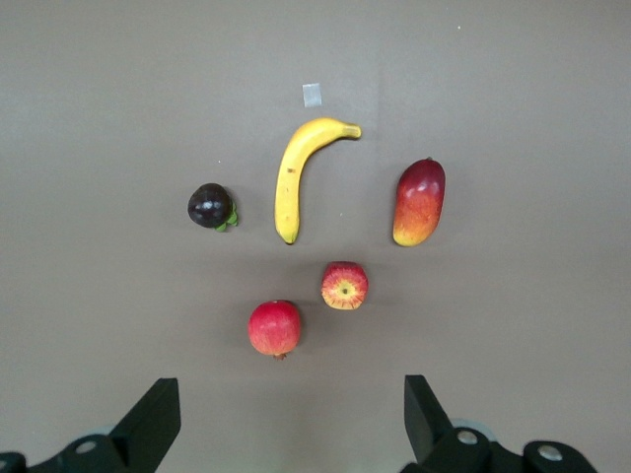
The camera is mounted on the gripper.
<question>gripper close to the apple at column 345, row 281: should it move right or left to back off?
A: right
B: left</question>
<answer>B</answer>
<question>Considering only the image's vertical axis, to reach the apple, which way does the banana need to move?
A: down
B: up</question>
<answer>A</answer>
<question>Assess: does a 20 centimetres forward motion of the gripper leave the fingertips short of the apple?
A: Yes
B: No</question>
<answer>A</answer>
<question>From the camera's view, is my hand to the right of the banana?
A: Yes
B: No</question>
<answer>B</answer>
